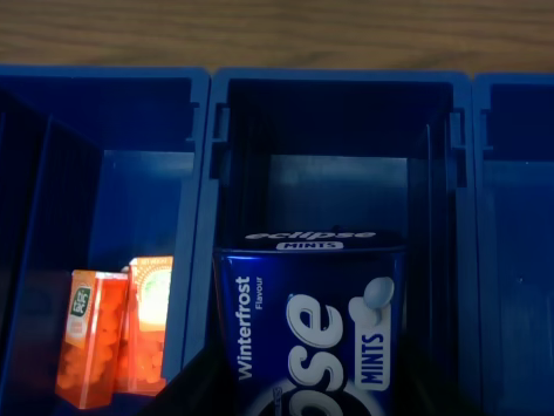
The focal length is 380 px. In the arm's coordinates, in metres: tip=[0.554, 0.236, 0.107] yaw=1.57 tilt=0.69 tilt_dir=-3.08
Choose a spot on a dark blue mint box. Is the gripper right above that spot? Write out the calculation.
Dark blue mint box: pixel (307, 340)
Where the gripper would land: (323, 332)
Offset right in the picture ≈ -0.002 m
Offset up in the picture ≈ 0.001 m
Picture right, in the arm's axes = (cos(yaw), sin(yaw)) = (cos(1.57), sin(1.57)) = (0.001, 1.000)
Picture up, in the arm's axes = (-sin(yaw), cos(yaw)) = (-1.000, 0.001)
Move = offset right · picture right + offset up · picture up = -0.002 · (0.001, 1.000) + 0.001 · (-1.000, 0.001) = (-0.001, -0.002) m
Target = tip + move = (0.554, 0.236) + (-0.001, -0.002) = (0.553, 0.234) m
Distance to move = √((-0.001)² + (-0.002)²) = 0.002 m
Lined up (within 0.02 m)? 0.002 < 0.02, so yes
